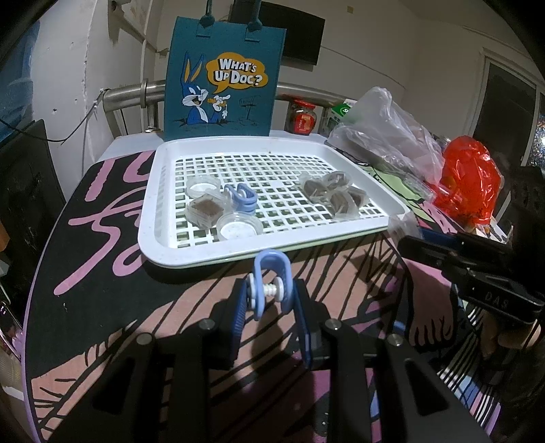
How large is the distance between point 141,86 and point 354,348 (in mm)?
589

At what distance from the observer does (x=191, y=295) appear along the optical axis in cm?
15.0

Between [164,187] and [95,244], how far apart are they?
103 mm

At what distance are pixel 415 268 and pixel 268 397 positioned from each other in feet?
0.724

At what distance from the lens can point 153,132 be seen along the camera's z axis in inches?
17.03

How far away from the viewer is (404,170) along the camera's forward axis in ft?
1.380

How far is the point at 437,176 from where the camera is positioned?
359mm

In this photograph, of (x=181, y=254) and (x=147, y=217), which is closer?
(x=181, y=254)

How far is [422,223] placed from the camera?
0.300m

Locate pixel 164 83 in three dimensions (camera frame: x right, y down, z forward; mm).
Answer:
(-264, -366, 380)

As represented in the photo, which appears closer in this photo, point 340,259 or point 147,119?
point 340,259

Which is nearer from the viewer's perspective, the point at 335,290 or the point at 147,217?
the point at 147,217

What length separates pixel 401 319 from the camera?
15.6 cm

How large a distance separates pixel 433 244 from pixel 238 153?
316mm

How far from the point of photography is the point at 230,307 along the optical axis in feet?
0.307

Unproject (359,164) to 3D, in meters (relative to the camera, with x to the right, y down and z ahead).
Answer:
(0.215, -0.159, 0.454)

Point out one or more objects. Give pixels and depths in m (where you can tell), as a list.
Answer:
- clips [243, 201]: 0.202 m
- blue clip [268, 279]

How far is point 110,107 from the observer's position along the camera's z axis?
0.344 metres
